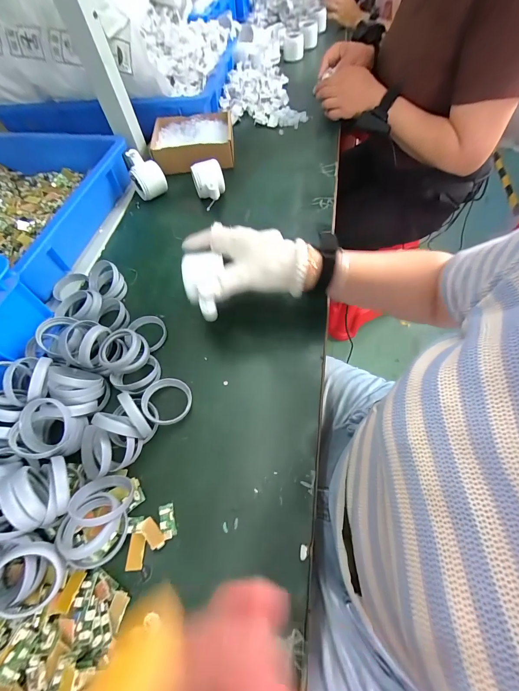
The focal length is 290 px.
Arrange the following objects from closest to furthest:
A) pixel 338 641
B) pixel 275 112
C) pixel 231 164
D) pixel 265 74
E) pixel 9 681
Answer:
1. pixel 9 681
2. pixel 338 641
3. pixel 231 164
4. pixel 275 112
5. pixel 265 74

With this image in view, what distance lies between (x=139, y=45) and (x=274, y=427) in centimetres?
79.7

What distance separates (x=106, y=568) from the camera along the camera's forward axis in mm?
288

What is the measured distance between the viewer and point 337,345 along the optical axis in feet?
4.096

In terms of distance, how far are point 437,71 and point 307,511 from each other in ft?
3.160

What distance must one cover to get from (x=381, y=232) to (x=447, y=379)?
30.09 inches

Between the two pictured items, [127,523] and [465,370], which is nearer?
[465,370]

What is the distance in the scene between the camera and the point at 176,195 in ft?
2.036

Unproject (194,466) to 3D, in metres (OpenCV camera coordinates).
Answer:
(-0.075, 0.139, 0.333)

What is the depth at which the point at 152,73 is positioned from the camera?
24.20 inches

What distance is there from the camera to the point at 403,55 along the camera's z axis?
66.5cm

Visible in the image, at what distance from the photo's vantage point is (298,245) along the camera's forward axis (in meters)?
0.346

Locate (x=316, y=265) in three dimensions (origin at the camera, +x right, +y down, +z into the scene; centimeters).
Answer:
(6.7, -9.3, 33.7)

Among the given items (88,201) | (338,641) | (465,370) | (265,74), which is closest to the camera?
(465,370)

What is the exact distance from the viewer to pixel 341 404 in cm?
49.8

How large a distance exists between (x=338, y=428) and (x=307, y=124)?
0.704 meters

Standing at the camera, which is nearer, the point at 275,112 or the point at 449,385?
the point at 449,385

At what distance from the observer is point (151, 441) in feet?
1.143

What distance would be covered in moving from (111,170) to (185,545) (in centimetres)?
63.2

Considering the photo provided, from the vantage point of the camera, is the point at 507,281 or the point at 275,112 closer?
the point at 507,281

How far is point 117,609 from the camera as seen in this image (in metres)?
0.271

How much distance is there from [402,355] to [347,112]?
91.9cm

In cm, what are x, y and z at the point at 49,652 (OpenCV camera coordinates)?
(-18.3, 26.8, 25.3)
